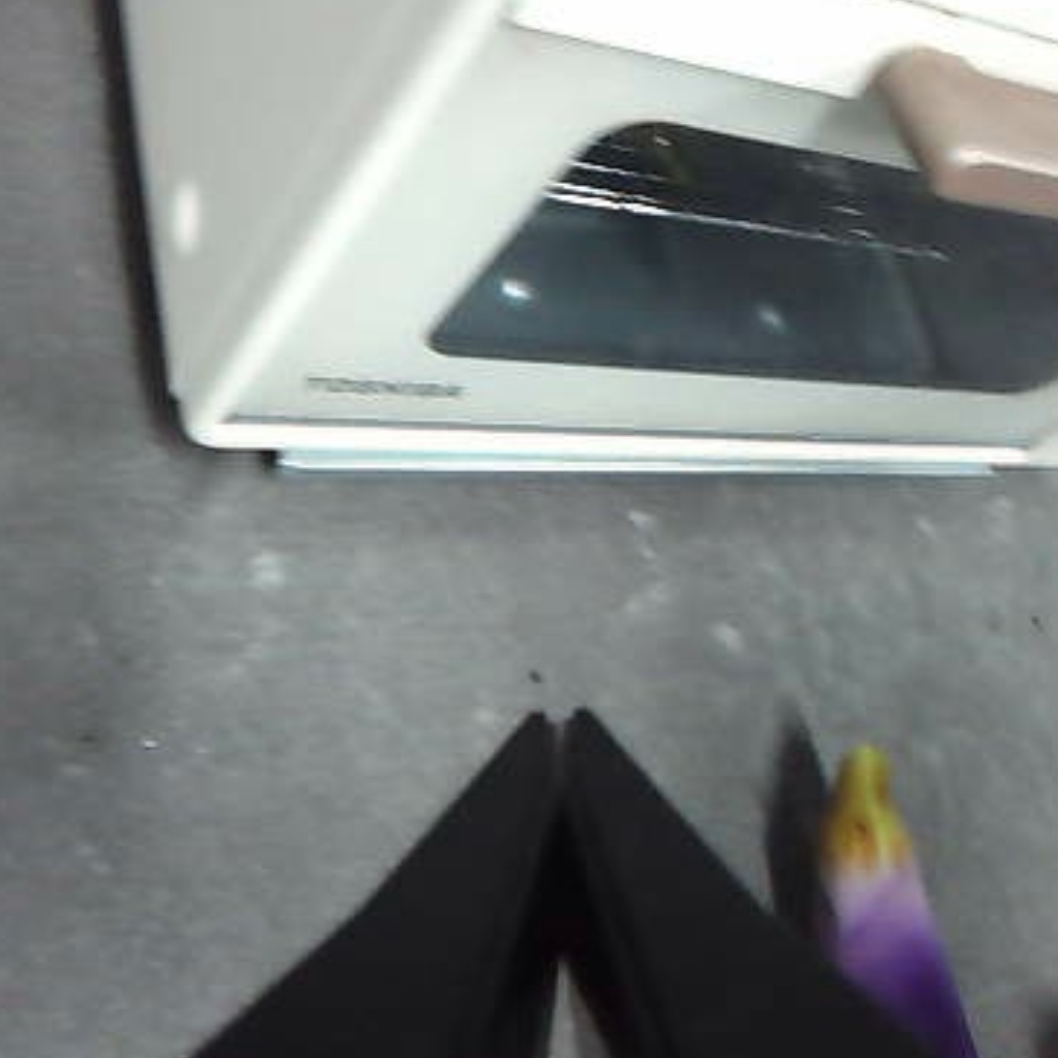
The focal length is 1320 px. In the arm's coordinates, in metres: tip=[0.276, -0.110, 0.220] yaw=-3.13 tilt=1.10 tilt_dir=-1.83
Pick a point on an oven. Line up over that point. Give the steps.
Oven: at (338, 108)
Where the gripper would land: below the picture
Gap right in the picture: about -0.019 m
Gap up in the picture: about 0.139 m
Picture right, in the arm's axes = (cos(yaw), sin(yaw)) = (cos(-3.13), sin(-3.13)) = (-1.000, -0.012)
Picture up, in the arm's axes = (-sin(yaw), cos(yaw)) = (0.012, -1.000)
Move = gap right * picture right + gap up * picture up = -0.019 * (-1.000, -0.012) + 0.139 * (0.012, -1.000) = (0.021, -0.139) m
Goal = tip + move = (0.276, -0.110) + (0.021, -0.139) = (0.297, -0.249) m
Length of the move = sqrt(0.021^2 + (-0.139)^2) = 0.141 m
Already lined up (within 0.02 m)? 0.141 >= 0.02, so no
